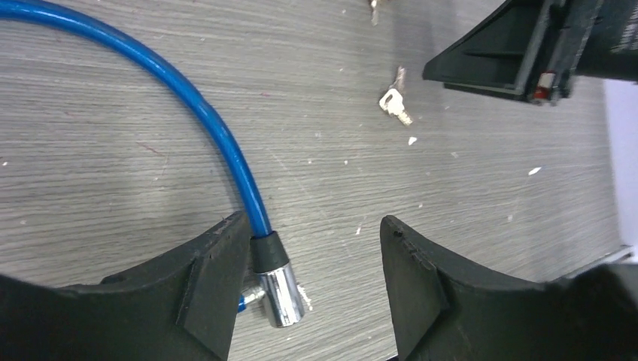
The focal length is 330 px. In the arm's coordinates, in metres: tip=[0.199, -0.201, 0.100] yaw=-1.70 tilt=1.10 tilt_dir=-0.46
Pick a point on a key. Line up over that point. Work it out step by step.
Key: at (395, 101)
Where the gripper would land: (246, 222)
Error right in the image ≈ 0.137 m
Error up in the image ≈ 0.112 m
Image right, in the arm's axes = (cos(yaw), sin(yaw)) = (cos(-1.70), sin(-1.70)) = (-0.129, -0.992)
Image up, in the arm's axes = (-sin(yaw), cos(yaw)) = (0.992, -0.129)
Move = error right · image right + error up · image up = 0.137 · (-0.129, -0.992) + 0.112 · (0.992, -0.129) = (0.093, -0.150) m
New position = tip + move = (0.199, -0.201) + (0.093, -0.150) = (0.292, -0.351) m
Length of the move = √(0.093² + (-0.150)²) = 0.176 m
Already lined up (within 0.02 m)? 0.176 ≥ 0.02, so no
